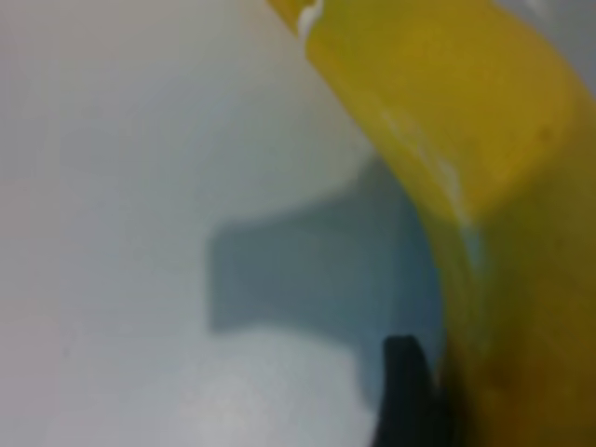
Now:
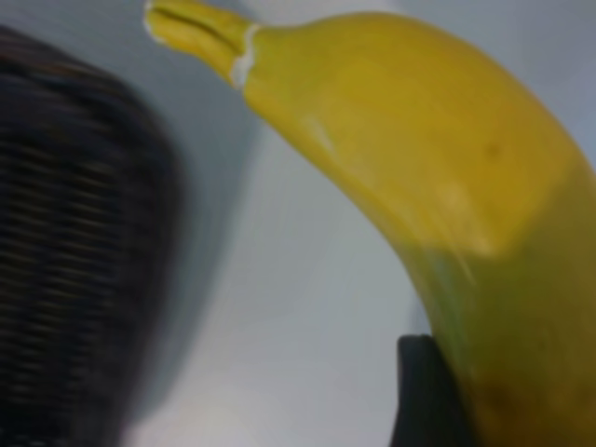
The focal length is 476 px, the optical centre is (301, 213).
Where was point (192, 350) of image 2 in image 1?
out of view
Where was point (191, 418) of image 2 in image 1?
out of view
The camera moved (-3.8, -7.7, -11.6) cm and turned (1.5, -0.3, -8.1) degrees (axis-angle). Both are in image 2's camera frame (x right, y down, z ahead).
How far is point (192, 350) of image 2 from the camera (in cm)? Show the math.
In image 1: out of view, so can't triangulate
Estimated depth ≈ 24.8 cm
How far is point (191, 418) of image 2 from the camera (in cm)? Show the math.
In image 1: out of view, so can't triangulate
Estimated depth ≈ 24.9 cm
